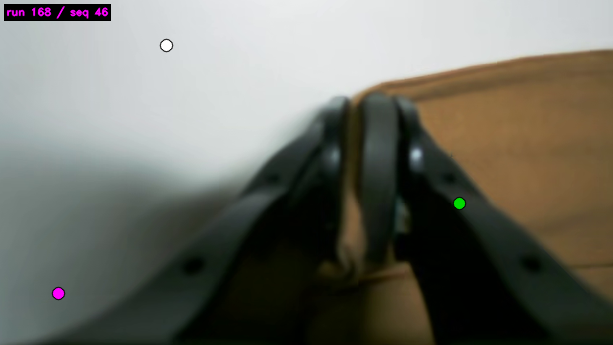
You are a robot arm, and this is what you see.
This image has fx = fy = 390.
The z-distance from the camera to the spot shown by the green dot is 3.0in.
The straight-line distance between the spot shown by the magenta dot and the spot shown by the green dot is 4.7in.
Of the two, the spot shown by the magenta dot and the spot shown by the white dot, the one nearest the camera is the spot shown by the white dot.
